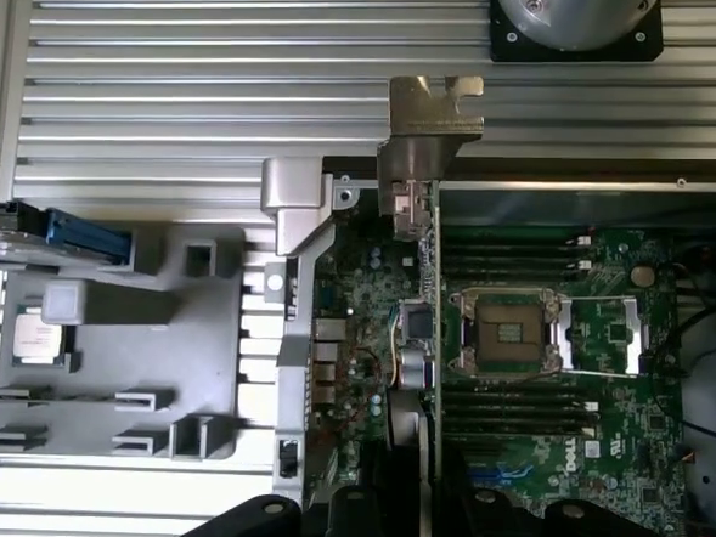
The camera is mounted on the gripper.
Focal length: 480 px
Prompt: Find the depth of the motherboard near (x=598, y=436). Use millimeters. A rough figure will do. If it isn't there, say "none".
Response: 389 mm

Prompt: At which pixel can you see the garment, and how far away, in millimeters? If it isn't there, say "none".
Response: none

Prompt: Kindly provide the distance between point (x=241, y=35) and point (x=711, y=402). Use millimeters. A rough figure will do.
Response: 545 mm

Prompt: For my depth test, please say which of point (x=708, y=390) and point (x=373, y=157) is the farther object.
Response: point (x=708, y=390)

